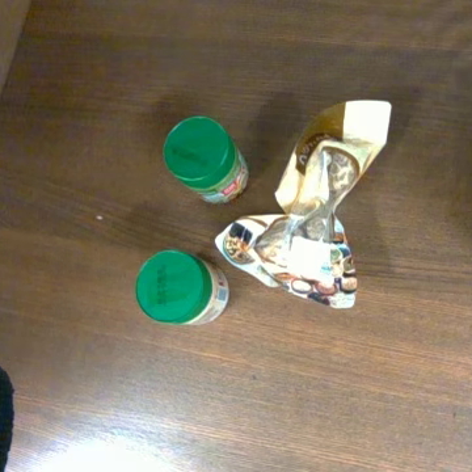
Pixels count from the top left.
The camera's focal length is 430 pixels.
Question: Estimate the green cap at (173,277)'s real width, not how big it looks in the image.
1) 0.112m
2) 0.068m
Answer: 2)

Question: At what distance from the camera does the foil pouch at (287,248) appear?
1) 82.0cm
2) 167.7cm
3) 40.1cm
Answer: 3)

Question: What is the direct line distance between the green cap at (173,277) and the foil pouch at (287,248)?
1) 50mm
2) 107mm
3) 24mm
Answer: 2)

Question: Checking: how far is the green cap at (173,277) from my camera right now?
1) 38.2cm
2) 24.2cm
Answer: 1)

